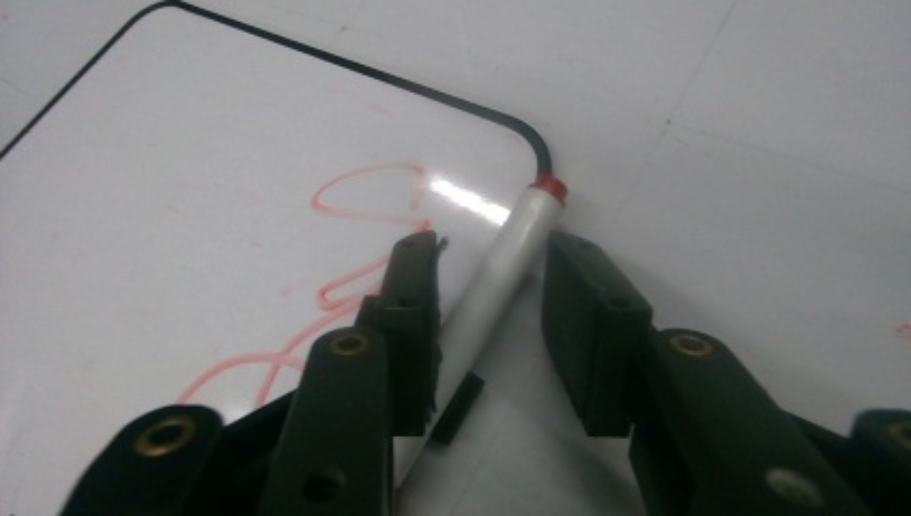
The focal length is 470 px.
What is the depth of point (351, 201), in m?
0.14
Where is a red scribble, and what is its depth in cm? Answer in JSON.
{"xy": [342, 306], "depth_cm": 12.4}
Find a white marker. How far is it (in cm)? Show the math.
Pixel: (516, 248)
Edges: (449, 315), (486, 337)
Size in pixels = sqrt((486 - 449)^2 + (337 - 315)^2) = 43 px
Physical size: about 1.0 cm
Depth = focal length * physical size / size in pixels = 470 * 1.0 / 43 = 10.9 cm
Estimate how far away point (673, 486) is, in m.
0.06
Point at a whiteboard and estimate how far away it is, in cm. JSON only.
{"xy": [226, 173], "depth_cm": 15.4}
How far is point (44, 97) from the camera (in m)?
0.20
